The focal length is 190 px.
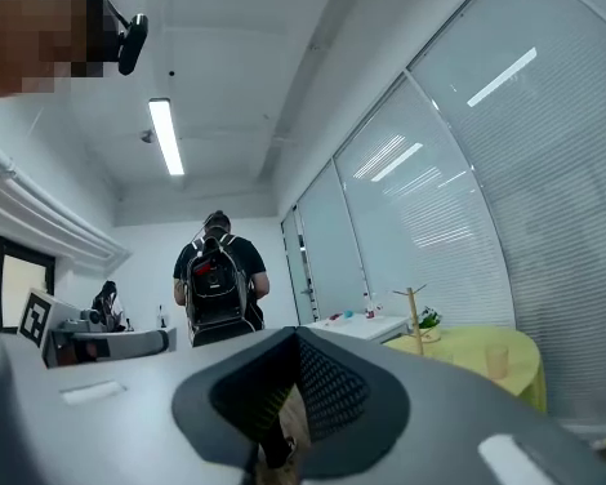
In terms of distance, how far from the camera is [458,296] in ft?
3.133

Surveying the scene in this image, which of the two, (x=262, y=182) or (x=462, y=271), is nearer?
(x=462, y=271)

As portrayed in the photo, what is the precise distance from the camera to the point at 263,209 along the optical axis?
385.3cm

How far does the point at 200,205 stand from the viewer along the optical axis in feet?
11.037

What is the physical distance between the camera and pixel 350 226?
1839 millimetres

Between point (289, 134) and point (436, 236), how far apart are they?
2.729m

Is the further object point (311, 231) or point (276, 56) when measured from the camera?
point (311, 231)

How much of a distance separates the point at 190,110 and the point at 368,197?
243.5cm

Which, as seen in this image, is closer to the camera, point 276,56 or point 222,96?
point 276,56

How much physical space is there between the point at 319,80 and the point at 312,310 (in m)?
3.054

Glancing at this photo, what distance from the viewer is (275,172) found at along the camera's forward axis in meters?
3.730

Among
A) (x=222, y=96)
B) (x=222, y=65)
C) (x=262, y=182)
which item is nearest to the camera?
(x=222, y=65)

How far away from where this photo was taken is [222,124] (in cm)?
237.5

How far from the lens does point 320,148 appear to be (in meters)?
2.150

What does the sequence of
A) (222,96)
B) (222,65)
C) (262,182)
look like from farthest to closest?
(262,182) → (222,96) → (222,65)

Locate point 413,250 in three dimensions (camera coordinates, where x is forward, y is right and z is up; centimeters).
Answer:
(124.0, 76.1, -6.4)

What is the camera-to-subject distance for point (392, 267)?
1428mm

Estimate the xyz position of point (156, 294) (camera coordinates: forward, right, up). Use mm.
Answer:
(2704, -2383, -880)

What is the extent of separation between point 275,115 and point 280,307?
3.142m

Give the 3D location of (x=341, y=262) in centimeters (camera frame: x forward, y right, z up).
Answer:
(204.1, 40.3, -21.4)

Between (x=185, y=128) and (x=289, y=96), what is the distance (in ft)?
5.016

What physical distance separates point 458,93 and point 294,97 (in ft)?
7.134

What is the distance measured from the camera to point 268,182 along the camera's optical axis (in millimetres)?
4030
